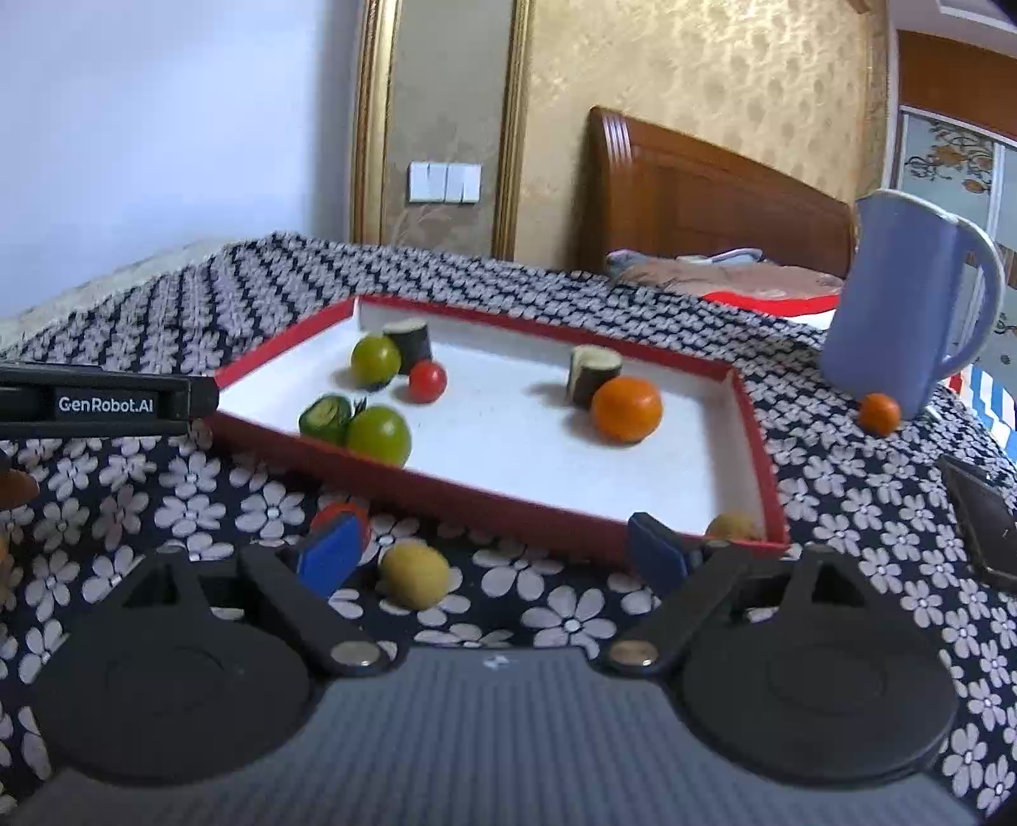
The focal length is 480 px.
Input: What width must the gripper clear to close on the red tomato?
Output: 1.0 in
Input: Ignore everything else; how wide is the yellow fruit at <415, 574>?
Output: 1.2 in
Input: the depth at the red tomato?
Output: 12.0 in
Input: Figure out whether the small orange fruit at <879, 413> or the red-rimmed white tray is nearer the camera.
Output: The red-rimmed white tray
